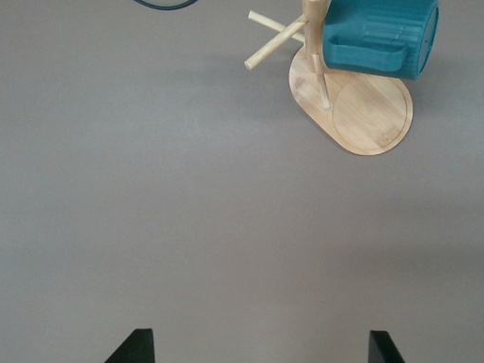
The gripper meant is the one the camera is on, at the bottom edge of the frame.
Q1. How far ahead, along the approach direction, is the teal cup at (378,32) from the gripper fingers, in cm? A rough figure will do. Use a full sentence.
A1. The gripper's remaining advance to be level with the teal cup at (378,32) is 20 cm.

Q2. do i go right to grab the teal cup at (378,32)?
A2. Yes

